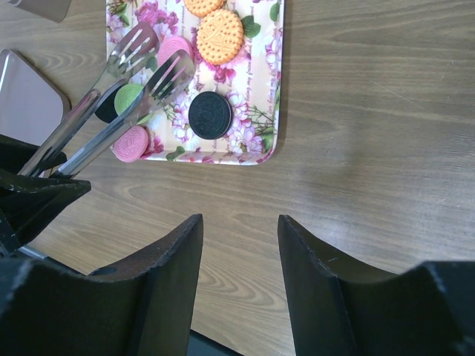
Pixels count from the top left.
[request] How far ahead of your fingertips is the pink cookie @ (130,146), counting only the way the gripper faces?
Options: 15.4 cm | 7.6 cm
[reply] 15.4 cm
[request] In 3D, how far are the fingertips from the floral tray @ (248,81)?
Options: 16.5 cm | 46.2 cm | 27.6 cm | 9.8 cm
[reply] 16.5 cm
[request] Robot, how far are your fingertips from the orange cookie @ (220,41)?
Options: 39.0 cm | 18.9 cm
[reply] 18.9 cm
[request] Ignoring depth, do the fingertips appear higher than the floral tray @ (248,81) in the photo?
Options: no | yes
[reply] no
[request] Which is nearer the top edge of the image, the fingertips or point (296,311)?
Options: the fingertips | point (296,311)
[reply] the fingertips
